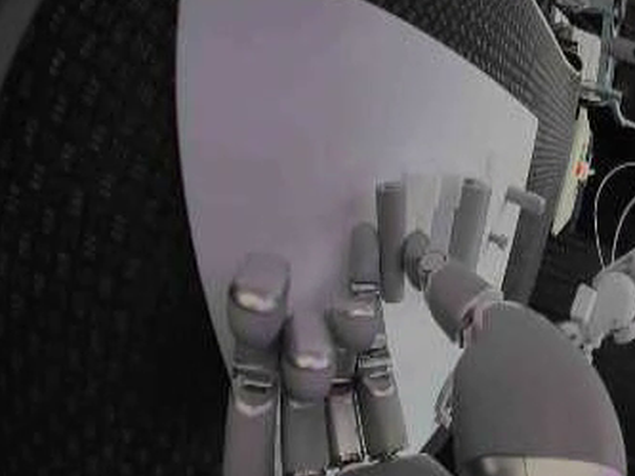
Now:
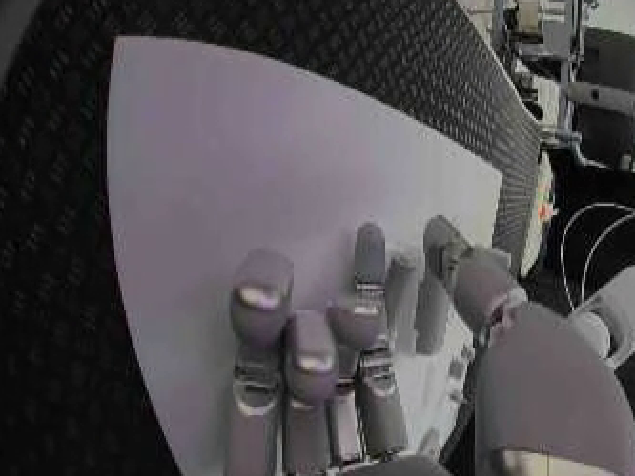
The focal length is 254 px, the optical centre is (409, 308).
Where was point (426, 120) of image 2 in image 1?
[465, 54]
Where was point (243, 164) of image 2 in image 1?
[300, 77]
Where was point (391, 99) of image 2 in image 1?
[433, 31]
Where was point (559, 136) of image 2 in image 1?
[599, 92]
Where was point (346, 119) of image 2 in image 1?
[392, 45]
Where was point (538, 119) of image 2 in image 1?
[577, 70]
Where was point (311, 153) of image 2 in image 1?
[361, 73]
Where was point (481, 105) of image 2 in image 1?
[519, 49]
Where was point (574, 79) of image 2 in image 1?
[617, 35]
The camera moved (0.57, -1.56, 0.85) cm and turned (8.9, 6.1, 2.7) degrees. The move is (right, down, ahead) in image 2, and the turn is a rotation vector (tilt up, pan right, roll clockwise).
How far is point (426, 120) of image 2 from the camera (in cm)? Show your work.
Same point in image 1: (465, 54)
Lens distortion: too large to triangulate
Estimated depth ≈ 16.4 cm
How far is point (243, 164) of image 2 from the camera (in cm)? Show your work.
Same point in image 1: (300, 77)
Lens distortion: too large to triangulate
Estimated depth ≈ 7.4 cm
